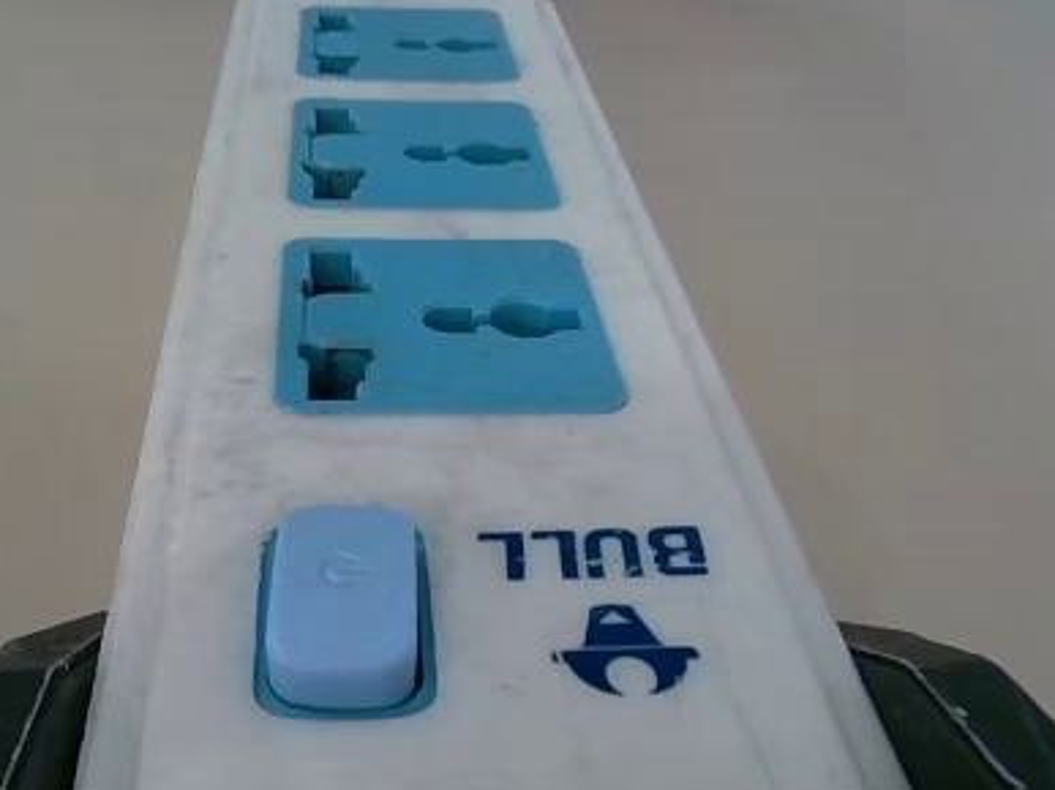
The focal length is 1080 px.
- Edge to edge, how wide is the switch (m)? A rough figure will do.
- 0.01 m or so.
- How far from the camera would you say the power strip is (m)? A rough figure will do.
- It's roughly 0.07 m from the lens.
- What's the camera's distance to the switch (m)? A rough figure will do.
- Looks like 0.07 m.
